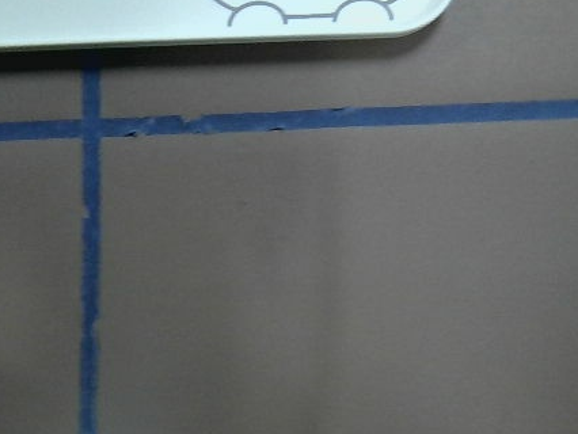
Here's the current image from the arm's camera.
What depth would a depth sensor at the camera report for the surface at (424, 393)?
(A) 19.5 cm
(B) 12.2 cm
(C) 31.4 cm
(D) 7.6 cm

C

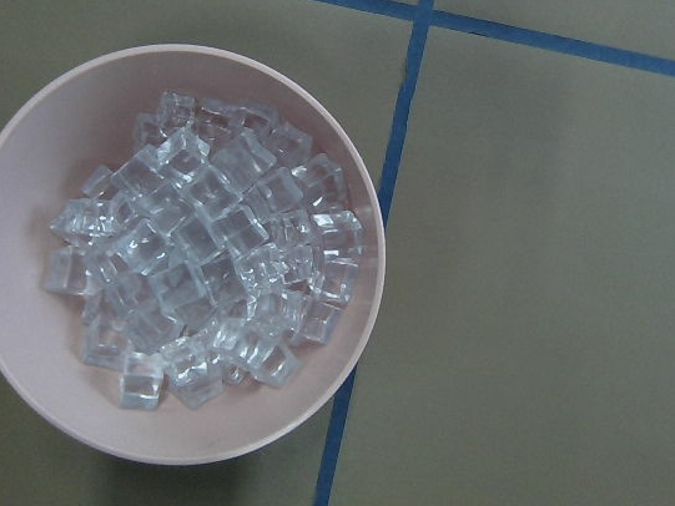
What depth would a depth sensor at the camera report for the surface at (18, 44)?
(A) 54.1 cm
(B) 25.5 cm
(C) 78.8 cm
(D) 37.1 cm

D

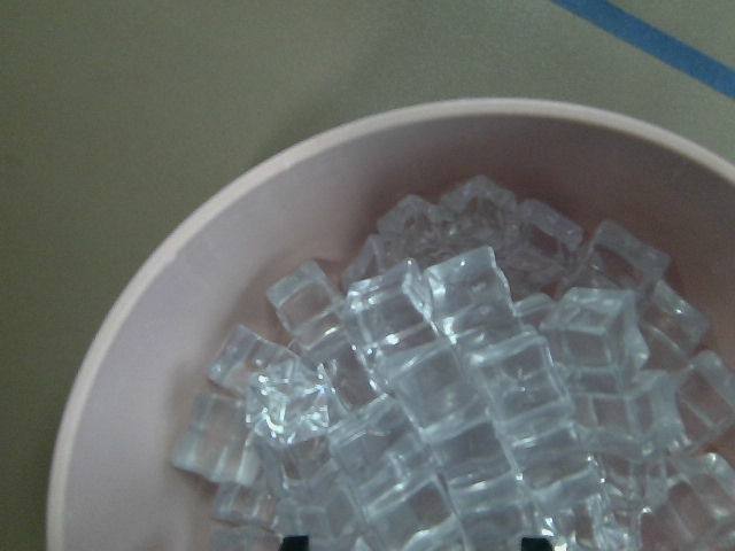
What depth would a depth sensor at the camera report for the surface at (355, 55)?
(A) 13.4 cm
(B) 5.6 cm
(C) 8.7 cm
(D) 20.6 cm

D

